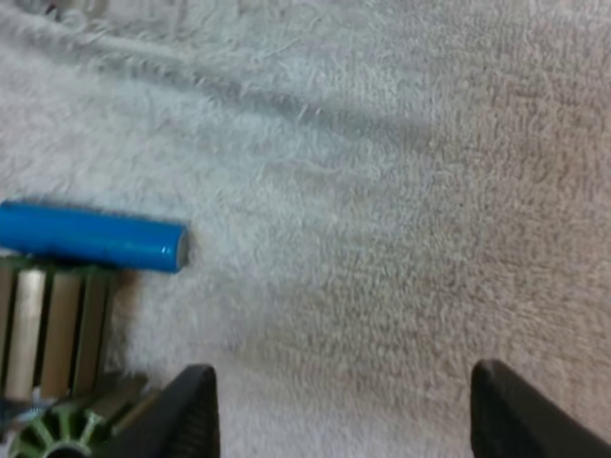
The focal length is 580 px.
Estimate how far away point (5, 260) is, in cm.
19.0
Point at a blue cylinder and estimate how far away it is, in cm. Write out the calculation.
Location: (91, 238)
Opposite edges: (89, 260), (96, 211)
Span in the image = sqrt((96 - 89)**2 + (260 - 211)**2) = 49 px
Physical span ~ 1.8 cm
Depth = focal length * physical span / span in the image = 580 * 1.8 / 49 = 21.3 cm
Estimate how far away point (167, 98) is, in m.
0.214
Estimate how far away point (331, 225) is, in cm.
21.4
